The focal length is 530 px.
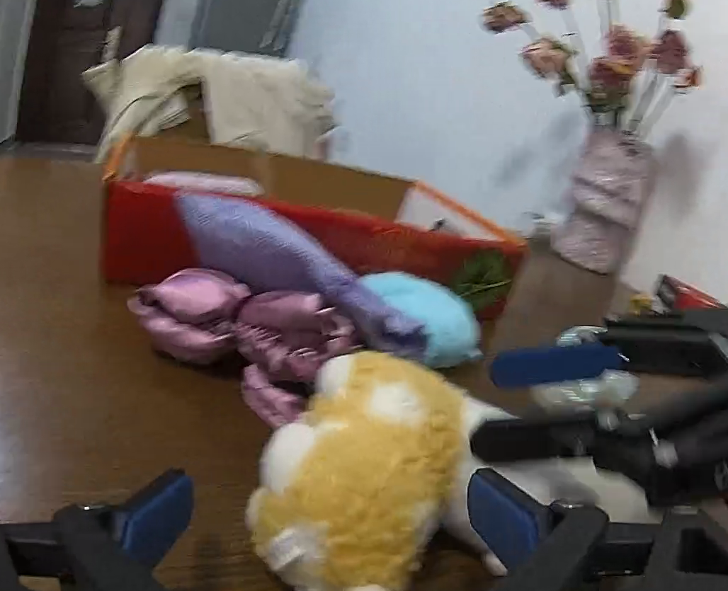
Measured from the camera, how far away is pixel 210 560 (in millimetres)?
156

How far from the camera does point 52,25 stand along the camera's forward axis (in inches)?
138.75

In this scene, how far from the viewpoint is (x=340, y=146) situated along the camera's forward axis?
6.782 ft

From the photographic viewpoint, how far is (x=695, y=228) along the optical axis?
738mm

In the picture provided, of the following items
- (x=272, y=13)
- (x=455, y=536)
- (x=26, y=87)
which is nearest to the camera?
(x=455, y=536)

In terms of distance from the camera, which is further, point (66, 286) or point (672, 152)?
point (672, 152)

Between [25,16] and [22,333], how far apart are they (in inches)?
185.49

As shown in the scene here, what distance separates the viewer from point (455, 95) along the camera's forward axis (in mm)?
1392

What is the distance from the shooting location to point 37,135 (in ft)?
12.627

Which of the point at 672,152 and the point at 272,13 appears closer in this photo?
the point at 672,152

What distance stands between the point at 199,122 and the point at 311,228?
3.072ft

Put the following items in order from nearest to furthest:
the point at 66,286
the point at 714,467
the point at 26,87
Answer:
the point at 714,467, the point at 66,286, the point at 26,87

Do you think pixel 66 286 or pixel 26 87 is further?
pixel 26 87

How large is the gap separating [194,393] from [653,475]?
7.83 inches

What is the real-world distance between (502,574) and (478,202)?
1.170 metres

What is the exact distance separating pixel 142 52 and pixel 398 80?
0.897 metres

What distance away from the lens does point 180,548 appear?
0.512 feet

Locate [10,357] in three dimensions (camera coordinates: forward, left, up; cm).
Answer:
(21.9, 17.4, -2.7)

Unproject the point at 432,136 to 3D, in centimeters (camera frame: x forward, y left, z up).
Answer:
(148.7, -20.0, 46.4)

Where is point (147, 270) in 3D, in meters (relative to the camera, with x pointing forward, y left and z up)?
(0.325, 0.140, 0.018)

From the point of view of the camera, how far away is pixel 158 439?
0.203m

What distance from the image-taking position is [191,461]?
0.197 m

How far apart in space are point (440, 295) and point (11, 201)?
0.404 m
